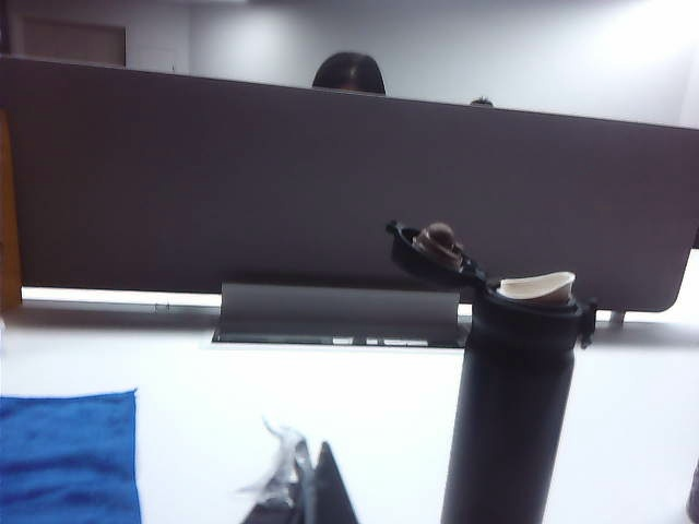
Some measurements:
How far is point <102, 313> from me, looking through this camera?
The depth is 72.3 centimeters.

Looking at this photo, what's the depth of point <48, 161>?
69.3 centimeters.

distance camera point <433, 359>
It's about 67.1 centimeters away.

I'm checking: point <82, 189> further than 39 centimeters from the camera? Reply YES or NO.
YES.

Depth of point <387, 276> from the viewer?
Approximately 80.3 centimeters.

